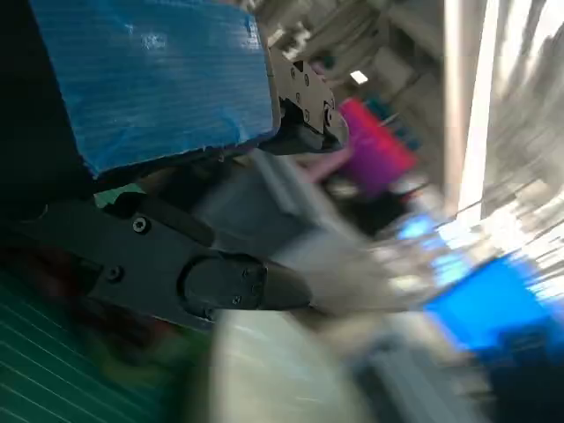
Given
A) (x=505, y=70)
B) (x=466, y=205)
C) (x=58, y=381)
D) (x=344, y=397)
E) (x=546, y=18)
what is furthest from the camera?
(x=466, y=205)

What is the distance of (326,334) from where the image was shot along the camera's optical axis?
11.081 ft

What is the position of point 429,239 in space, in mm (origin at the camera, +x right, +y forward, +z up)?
(1917, 4437, -329)

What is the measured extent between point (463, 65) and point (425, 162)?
4.613 ft

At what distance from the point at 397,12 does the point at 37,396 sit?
180.58 inches

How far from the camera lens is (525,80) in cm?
337.2

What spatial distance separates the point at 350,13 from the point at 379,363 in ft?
14.357

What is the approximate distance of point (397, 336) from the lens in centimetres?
125.3

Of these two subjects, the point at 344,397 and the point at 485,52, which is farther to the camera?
the point at 485,52

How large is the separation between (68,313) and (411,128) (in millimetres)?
4962

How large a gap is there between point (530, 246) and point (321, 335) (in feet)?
9.549

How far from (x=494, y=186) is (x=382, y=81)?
199.7cm

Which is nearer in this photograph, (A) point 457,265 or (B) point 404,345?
(B) point 404,345

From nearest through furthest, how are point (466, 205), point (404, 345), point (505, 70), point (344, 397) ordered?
point (344, 397) < point (404, 345) < point (505, 70) < point (466, 205)

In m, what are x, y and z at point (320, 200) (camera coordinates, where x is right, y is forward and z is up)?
(0.221, 1.929, 0.074)

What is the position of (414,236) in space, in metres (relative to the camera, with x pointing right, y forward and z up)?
(1.743, 4.489, -0.298)

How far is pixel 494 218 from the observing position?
4275 mm

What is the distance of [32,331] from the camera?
211 mm

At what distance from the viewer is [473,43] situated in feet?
10.713

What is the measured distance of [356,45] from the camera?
4.665 meters

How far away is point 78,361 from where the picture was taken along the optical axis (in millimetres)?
224

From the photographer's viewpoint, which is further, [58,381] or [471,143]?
[471,143]

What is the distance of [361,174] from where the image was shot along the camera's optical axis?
214.8cm
